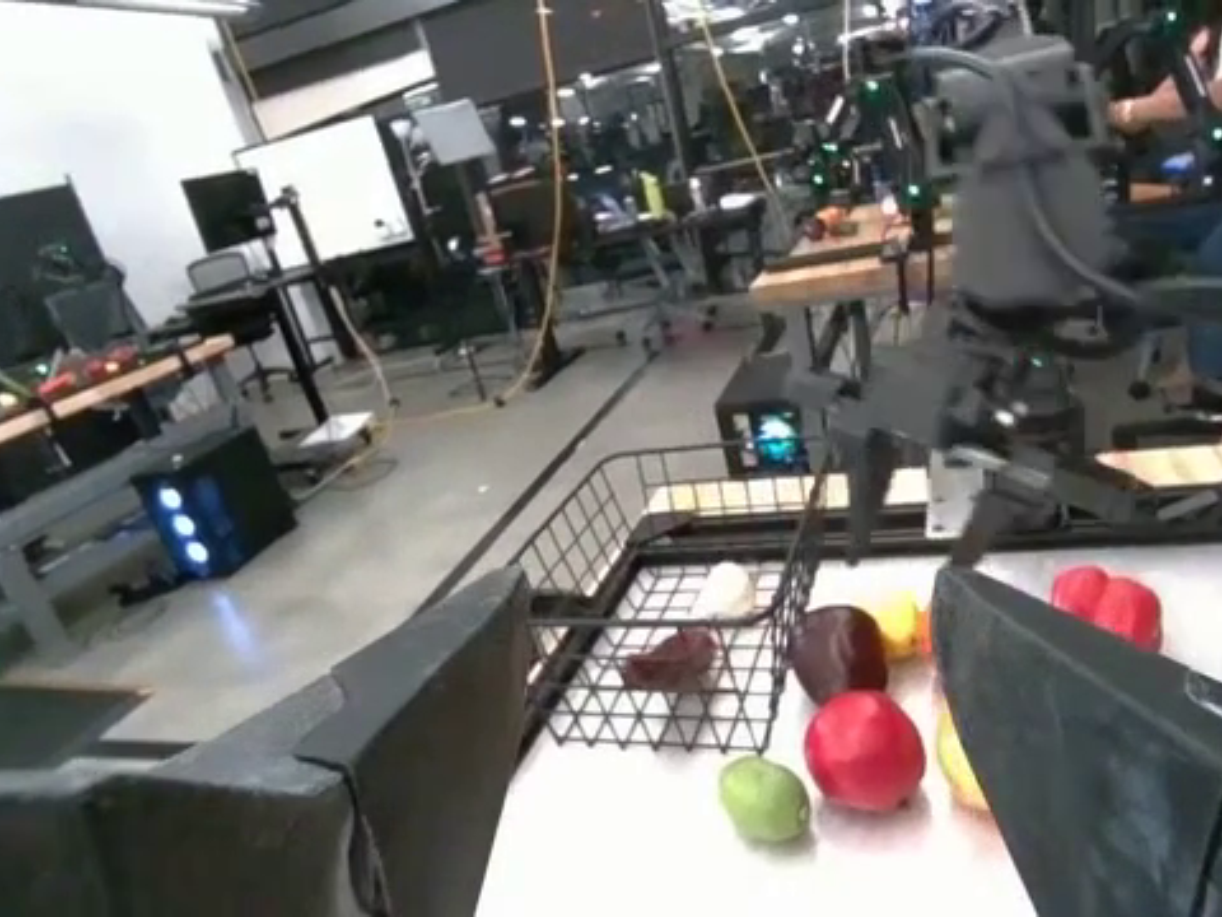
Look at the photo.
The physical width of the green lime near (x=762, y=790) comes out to 5 cm.
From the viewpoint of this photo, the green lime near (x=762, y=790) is 47 cm away.
